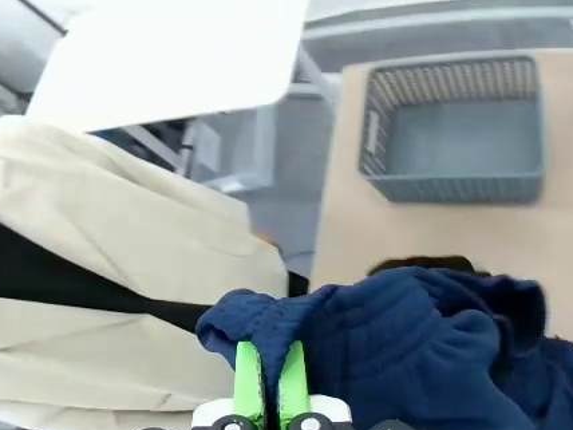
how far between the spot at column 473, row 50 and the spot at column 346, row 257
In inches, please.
Straight line: 58.0 in.
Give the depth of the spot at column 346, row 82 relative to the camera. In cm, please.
101.3 cm.
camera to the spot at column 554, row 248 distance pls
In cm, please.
Depth: 70.8 cm.
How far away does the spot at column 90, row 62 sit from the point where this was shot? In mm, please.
Its depth is about 1617 mm.
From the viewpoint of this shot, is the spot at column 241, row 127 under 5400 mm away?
yes
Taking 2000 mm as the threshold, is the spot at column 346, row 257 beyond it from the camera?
no
